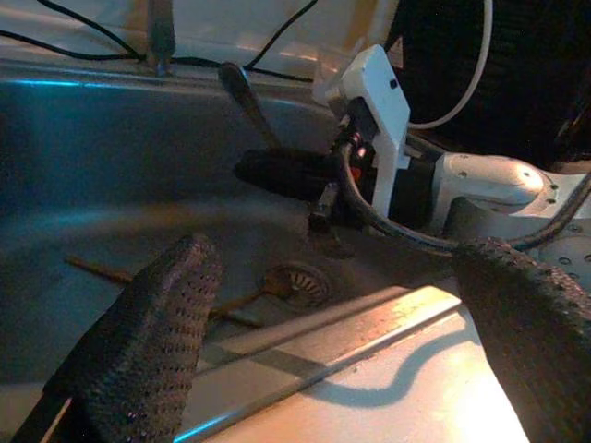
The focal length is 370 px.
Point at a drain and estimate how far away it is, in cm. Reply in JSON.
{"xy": [296, 285], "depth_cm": 47.8}
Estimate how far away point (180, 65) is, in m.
0.485
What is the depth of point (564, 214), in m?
0.189
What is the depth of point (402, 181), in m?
0.232
